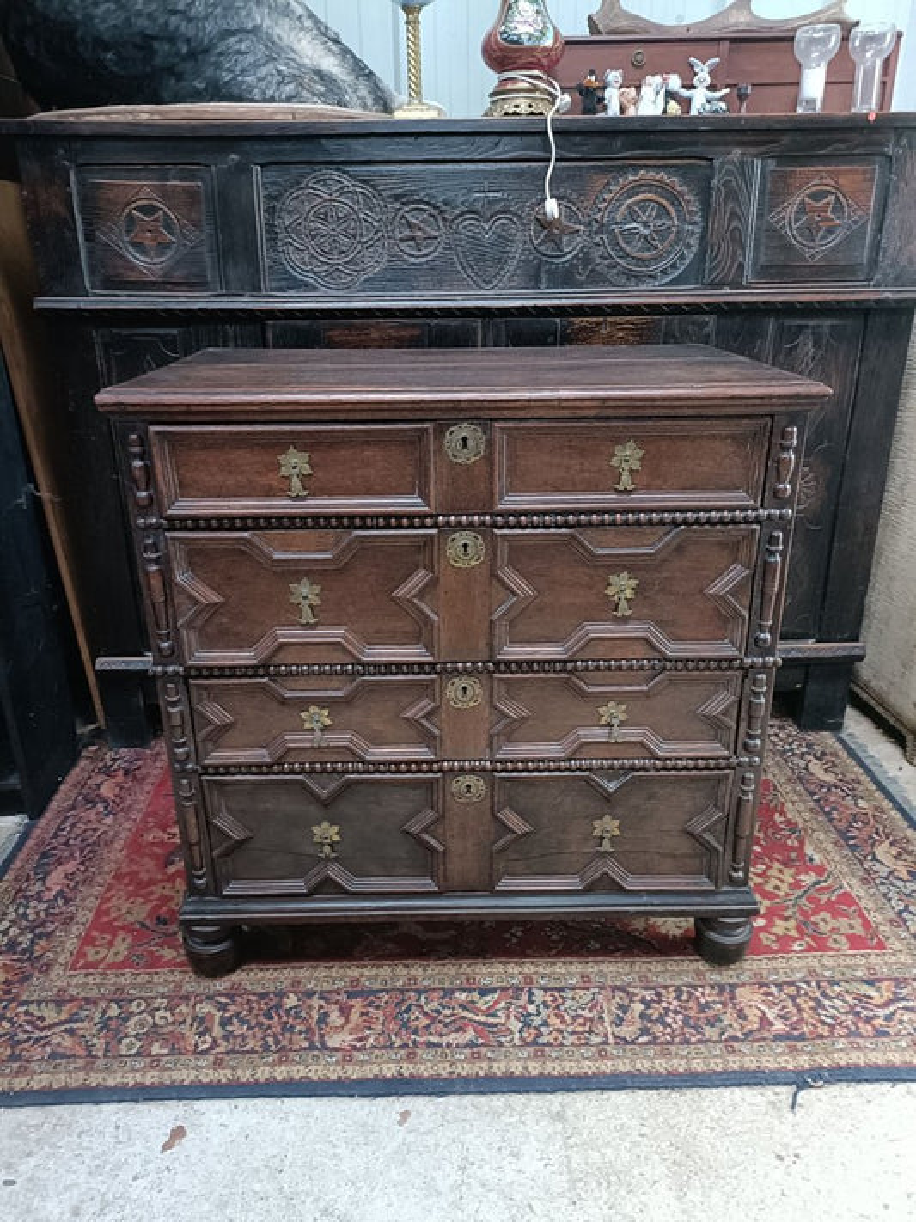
quick q: the oak chest of drawers at (464, 629) farther from cam than the glass vase at (870, 62)? Answer yes or no.
no

Find the real distance, not the image one, between the oak chest of drawers at (464, 629) and the point at (867, 763). Use meters.
about 1.14 m

Guess how far the carved wooden panel at (482, 229) is from the lens. Use meters.
about 2.29 m

How far into the scene is the point at (97, 222), counting from the camera in meters?
about 2.28 m

